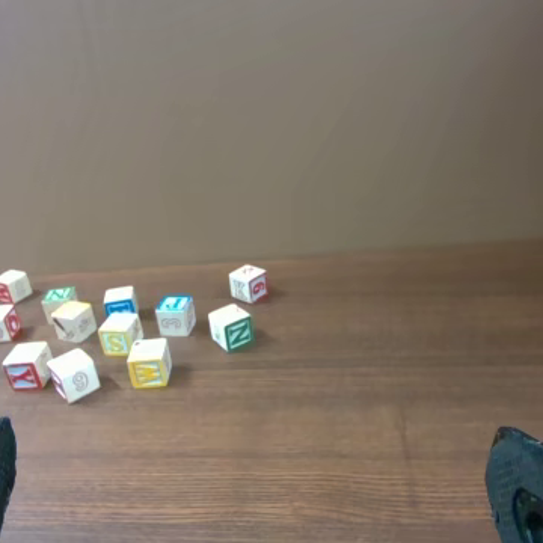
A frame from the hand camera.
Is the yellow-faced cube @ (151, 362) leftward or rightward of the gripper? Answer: Left.
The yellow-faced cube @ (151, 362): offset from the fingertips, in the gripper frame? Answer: Left by 8.5 cm / down by 16.8 cm / forward by 26.7 cm.
